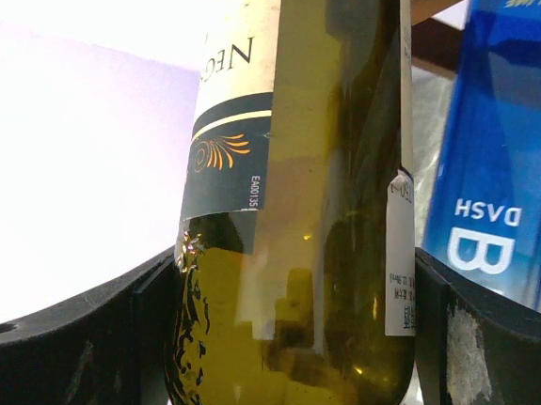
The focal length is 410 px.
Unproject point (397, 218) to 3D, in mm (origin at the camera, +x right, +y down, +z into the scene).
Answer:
(34, 4, 106)

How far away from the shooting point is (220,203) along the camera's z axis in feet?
0.34

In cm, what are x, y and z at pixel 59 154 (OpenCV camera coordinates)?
(-35.1, -8.1, 72.4)

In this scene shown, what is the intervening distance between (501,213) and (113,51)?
0.73 m

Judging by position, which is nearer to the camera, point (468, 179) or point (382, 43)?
point (382, 43)

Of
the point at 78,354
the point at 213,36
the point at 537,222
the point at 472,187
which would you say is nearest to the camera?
the point at 78,354

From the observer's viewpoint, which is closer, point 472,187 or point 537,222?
point 537,222

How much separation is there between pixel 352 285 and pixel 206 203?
0.138 ft

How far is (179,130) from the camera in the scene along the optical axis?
78.3 centimetres

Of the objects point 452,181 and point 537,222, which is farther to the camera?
point 452,181

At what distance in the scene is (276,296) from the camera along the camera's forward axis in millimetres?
93

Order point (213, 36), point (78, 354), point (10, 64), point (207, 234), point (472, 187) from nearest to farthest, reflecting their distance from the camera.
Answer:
point (78, 354)
point (207, 234)
point (213, 36)
point (472, 187)
point (10, 64)

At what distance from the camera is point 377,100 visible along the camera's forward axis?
109 mm

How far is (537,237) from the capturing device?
17.4 centimetres

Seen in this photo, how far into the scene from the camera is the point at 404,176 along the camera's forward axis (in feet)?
0.36

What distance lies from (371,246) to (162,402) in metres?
0.07

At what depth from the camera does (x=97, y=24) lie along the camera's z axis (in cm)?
65.1

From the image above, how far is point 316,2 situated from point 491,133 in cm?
12.9

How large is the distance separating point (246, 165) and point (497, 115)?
15.1 cm

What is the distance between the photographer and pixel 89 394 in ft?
0.27

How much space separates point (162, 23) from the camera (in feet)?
1.98

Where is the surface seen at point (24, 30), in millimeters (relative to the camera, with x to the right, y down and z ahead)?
(-393, -277, 698)
